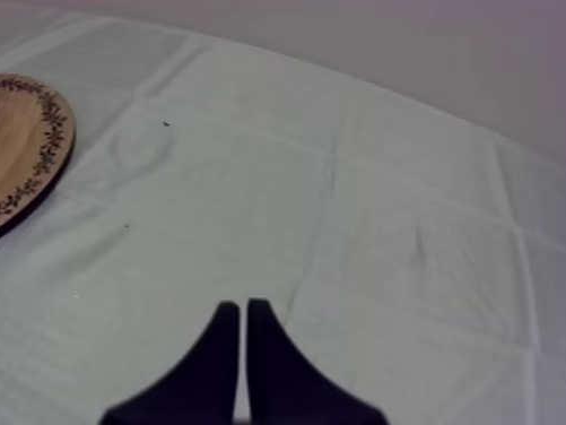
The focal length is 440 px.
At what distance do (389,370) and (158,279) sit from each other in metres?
0.175

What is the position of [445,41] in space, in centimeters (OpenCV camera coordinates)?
(22.5, -23.4, 54.1)

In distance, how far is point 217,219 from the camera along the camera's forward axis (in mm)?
350

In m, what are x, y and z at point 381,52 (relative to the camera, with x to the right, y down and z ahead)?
(0.136, -0.219, 0.564)

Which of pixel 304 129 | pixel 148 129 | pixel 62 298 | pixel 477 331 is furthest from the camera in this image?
pixel 304 129

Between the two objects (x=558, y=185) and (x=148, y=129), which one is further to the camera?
(x=558, y=185)

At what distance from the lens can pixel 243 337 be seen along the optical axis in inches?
4.08

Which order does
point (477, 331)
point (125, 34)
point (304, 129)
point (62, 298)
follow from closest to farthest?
1. point (62, 298)
2. point (477, 331)
3. point (304, 129)
4. point (125, 34)

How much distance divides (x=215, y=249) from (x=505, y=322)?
26.1cm

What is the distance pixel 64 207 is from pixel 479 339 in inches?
13.90

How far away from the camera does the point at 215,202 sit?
0.362m

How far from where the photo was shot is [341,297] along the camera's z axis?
326mm

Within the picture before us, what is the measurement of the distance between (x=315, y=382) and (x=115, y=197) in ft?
0.987

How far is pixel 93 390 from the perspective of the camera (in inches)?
8.99

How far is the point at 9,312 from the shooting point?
0.795 feet

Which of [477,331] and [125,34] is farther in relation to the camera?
[125,34]

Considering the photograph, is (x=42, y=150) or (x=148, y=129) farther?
(x=148, y=129)

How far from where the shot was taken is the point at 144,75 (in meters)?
0.474

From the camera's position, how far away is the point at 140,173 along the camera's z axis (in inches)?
14.30

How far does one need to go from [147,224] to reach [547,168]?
21.89 inches

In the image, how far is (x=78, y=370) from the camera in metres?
0.234

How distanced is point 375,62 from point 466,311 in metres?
0.371

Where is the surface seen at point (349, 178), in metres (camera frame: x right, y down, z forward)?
(0.065, -0.034, 0.427)
